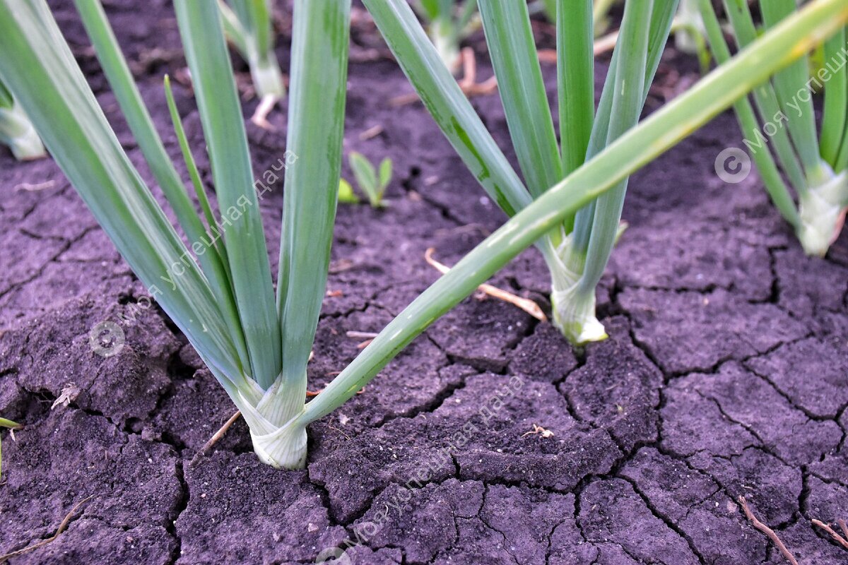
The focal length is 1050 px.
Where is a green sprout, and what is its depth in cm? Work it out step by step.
Pixel: (370, 177)
Edges: (355, 151), (385, 204)
Span in the image = √((385 − 355)² + (204 − 151)²) = 61 px
Physical span ≈ 3.0 cm
Depth = focal length × physical span ÷ span in the image = 1050 × 3.0 ÷ 61 = 51.6 cm
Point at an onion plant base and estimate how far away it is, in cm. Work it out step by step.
Pixel: (576, 315)
Edges: (555, 286), (593, 340)
Span in the image = √((593 − 555)² + (340 − 286)²) = 66 px
Physical span ≈ 2.7 cm
Depth = focal length × physical span ÷ span in the image = 1050 × 2.7 ÷ 66 = 43.0 cm
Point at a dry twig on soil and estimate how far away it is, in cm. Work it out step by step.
Pixel: (215, 438)
Edges: (190, 464), (240, 411)
Span in the image = √((240 − 190)² + (464 − 411)²) = 73 px
Physical span ≈ 2.7 cm
Depth = focal length × physical span ÷ span in the image = 1050 × 2.7 ÷ 73 = 38.8 cm
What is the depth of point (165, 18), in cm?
65.0
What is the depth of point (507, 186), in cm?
38.9
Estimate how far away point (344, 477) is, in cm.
37.6
